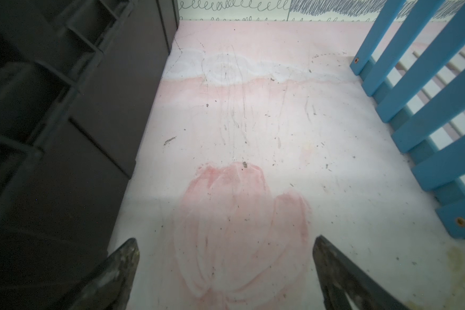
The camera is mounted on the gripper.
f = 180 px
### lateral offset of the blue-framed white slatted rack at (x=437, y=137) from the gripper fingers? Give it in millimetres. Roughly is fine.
right by 185

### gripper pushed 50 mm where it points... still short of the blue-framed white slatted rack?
yes

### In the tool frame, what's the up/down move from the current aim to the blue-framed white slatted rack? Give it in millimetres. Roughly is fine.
up by 25

